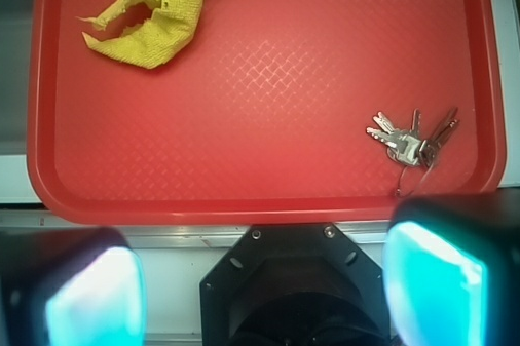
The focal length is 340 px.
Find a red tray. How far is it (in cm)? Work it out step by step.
Pixel: (262, 196)
Endpoints: (32, 57), (496, 53)
Span in pixels = √((496 − 32)² + (57 − 53)²) = 464 px
Actual span ≈ 40.7 cm
Distance from the camera = focal length × actual span ÷ span in pixels = 340 × 40.7 ÷ 464 = 29.8 cm
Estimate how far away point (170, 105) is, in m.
0.297
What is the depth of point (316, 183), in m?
0.291
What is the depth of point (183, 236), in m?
0.290
